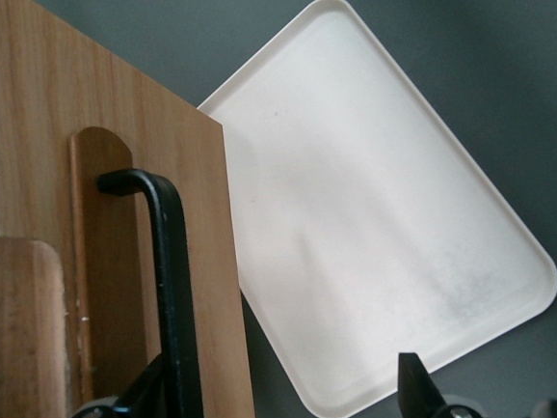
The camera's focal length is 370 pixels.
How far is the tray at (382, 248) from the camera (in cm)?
40.0
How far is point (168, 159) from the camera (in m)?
0.20
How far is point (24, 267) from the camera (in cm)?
12.9
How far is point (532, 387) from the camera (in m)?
0.32
